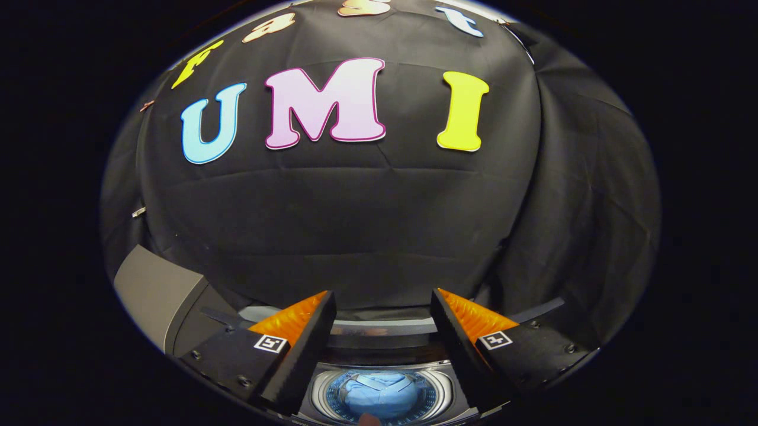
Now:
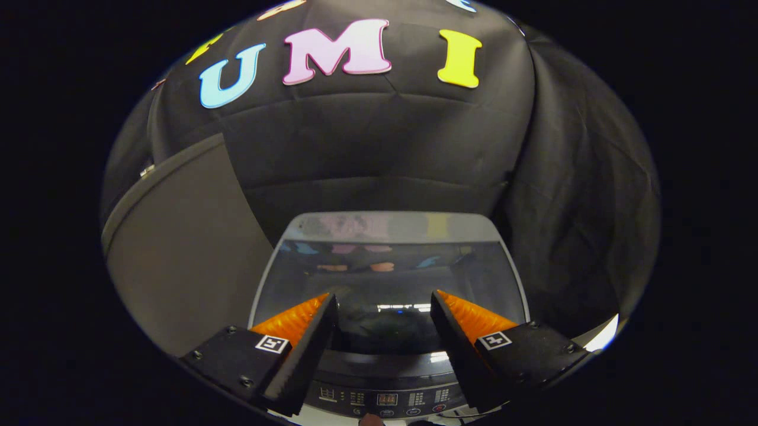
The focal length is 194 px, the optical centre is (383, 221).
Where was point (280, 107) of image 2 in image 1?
[265, 176]
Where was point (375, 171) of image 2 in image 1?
[367, 250]
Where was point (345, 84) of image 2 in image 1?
[334, 156]
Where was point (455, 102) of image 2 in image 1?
[453, 171]
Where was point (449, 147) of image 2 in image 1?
[445, 222]
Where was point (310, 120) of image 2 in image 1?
[298, 195]
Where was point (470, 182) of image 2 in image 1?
[465, 252]
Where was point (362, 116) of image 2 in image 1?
[354, 194]
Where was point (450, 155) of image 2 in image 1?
[445, 230]
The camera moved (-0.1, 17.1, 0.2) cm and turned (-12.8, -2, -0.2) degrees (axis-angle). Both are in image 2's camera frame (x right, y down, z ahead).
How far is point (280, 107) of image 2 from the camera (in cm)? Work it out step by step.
Same point in image 1: (265, 176)
Lens distortion: too large to triangulate
Estimated depth ≈ 47.5 cm
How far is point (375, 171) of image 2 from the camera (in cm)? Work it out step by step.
Same point in image 1: (367, 250)
Lens distortion: too large to triangulate
Estimated depth ≈ 68.8 cm
